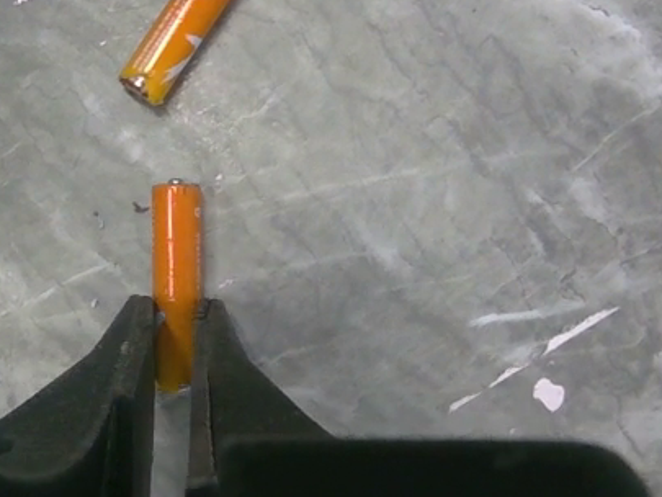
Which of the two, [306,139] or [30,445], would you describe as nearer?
[30,445]

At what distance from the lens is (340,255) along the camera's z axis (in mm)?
156

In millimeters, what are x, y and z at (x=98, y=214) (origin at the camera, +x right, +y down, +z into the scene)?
(-50, -7, 148)

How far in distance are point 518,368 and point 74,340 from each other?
9.7 centimetres

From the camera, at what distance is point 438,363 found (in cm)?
16.0

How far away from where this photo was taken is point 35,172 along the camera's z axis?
0.478 feet

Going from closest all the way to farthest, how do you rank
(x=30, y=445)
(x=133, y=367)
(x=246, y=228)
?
(x=30, y=445) → (x=133, y=367) → (x=246, y=228)

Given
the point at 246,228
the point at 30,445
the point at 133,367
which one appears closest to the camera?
the point at 30,445

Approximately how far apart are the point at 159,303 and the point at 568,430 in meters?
0.093

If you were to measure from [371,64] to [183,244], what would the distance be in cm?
5.6

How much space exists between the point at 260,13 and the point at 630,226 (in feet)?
0.300

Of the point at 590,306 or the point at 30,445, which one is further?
the point at 590,306

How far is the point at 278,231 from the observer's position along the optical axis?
15.4 cm

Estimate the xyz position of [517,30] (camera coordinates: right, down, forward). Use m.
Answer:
(0.039, -0.047, 0.159)

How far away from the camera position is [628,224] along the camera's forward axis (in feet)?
0.541

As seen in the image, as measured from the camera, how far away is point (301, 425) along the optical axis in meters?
0.082

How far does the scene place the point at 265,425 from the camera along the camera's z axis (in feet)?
0.265

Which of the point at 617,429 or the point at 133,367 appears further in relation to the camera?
the point at 617,429

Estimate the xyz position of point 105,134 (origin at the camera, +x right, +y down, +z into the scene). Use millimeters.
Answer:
(-49, -25, 147)

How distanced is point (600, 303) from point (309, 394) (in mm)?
65

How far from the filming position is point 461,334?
0.528 ft

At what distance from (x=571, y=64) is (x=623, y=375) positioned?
0.068m

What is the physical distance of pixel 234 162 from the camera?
0.498 feet
